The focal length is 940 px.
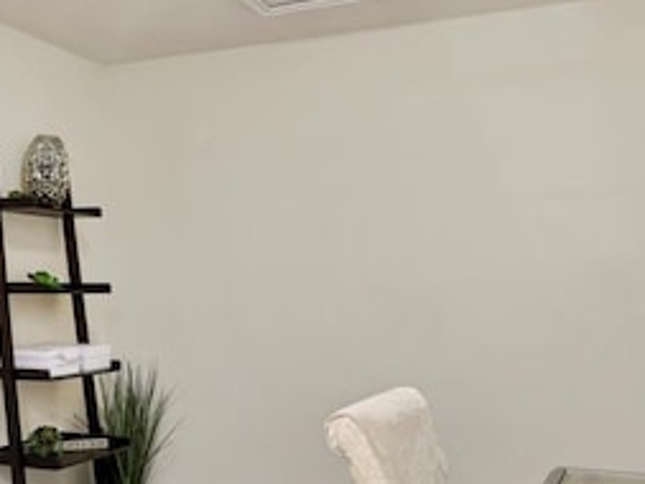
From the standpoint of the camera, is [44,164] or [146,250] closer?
[44,164]

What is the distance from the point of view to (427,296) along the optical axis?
4.11m

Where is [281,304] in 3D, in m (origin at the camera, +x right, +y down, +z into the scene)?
(-0.20, 0.29, 4.34)

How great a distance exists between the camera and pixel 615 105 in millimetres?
3901

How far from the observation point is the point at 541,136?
398 cm

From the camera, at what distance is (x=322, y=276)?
4.27m

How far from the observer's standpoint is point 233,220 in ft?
14.5

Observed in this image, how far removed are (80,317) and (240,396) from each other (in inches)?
33.2

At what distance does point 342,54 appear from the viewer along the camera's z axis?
4.26 metres

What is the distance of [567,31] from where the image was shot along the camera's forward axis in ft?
13.0

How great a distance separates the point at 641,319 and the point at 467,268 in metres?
0.69

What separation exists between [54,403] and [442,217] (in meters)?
1.90

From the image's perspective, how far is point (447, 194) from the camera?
4.10 meters

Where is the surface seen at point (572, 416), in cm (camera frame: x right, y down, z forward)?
(99, 71, 391)

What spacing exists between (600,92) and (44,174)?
2.26m

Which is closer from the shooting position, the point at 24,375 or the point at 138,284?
the point at 24,375

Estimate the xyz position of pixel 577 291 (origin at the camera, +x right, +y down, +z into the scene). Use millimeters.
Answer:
(1004, 206, 3924)

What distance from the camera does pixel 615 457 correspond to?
384 centimetres

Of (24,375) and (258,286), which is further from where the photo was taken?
(258,286)

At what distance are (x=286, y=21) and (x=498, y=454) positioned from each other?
6.59 ft

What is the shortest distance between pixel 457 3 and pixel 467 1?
5 centimetres
